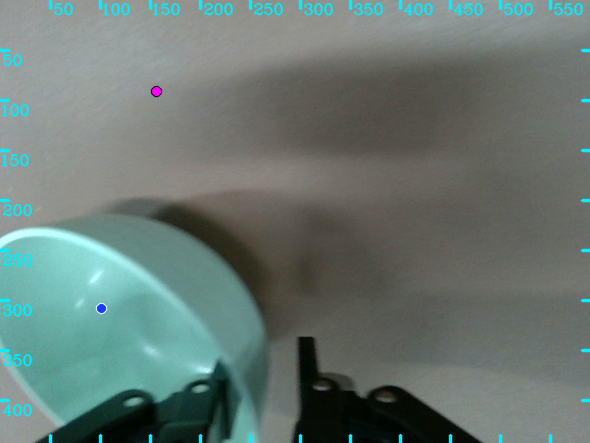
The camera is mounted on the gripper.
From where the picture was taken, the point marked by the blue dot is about 7.9 in away.
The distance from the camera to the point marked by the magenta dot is 6.0 in.
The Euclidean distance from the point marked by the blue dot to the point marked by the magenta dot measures 4.8 in.
